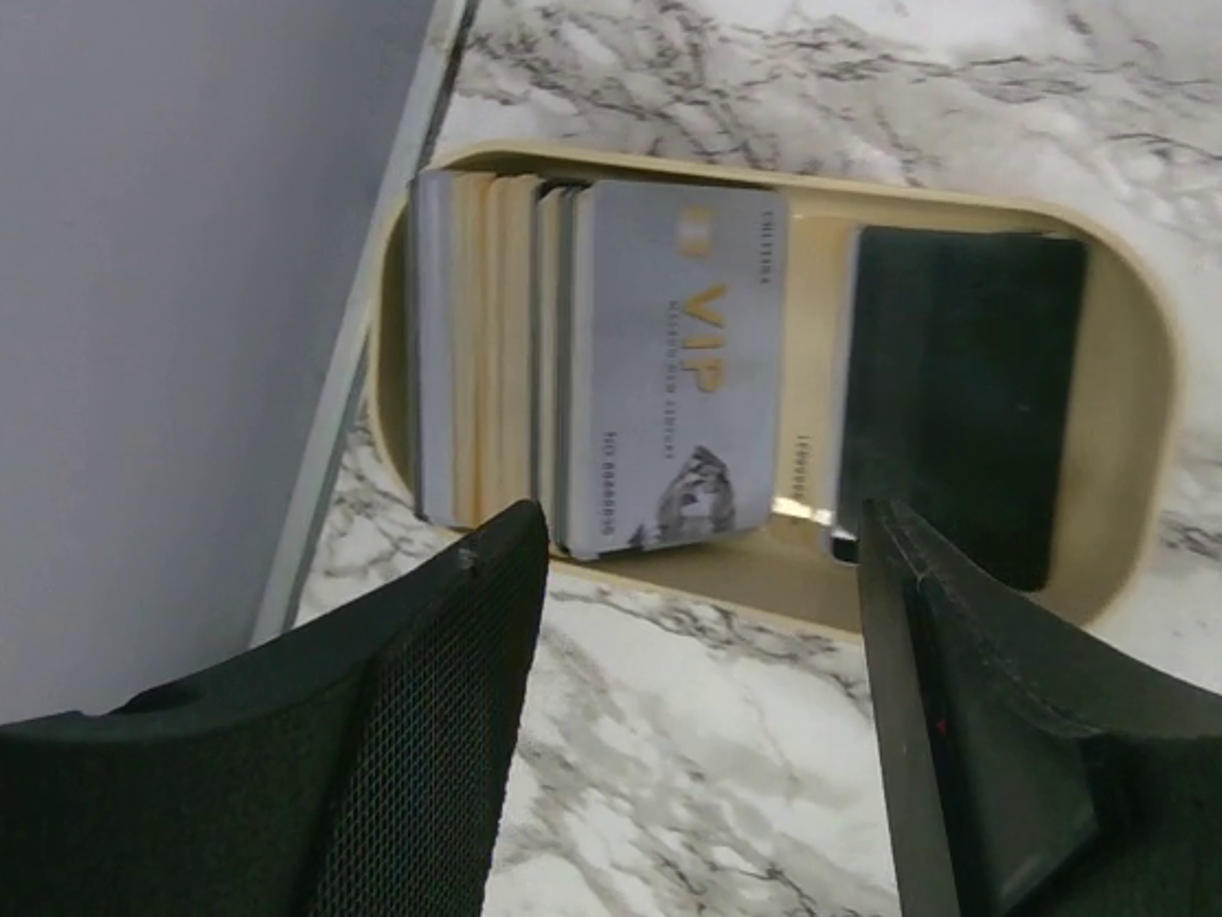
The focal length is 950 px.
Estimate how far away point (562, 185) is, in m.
0.216
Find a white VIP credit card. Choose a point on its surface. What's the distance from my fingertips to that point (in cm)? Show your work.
Where the fingertips would meet: at (702, 521), depth ~ 14.9 cm
White VIP credit card: at (679, 253), depth ~ 22.5 cm
Forward = object depth - fingertip depth = 22.5 - 14.9 = 7.6 cm
Right of the fingertips ~ -0.9 cm
Down from the fingertips ~ -5.4 cm
Total distance = sqrt(forward**2 + right**2 + down**2) = sqrt(7.6**2 + (-0.9)**2 + (-5.4)**2) = 9.4 cm
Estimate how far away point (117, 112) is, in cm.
22.5
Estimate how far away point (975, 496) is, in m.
0.233
